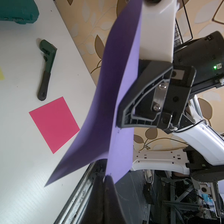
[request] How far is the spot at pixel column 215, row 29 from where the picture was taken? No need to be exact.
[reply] It's about 49 centimeters away.
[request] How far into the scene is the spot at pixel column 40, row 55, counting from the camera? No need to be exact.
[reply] Close to 44 centimeters.
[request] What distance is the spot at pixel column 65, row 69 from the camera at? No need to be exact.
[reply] It's about 53 centimeters away.
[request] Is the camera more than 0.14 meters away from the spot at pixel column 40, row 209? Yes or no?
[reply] yes
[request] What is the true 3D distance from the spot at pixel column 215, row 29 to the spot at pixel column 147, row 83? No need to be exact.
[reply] That's roughly 58 centimeters.
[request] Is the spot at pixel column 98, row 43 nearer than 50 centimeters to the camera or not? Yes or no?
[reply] no
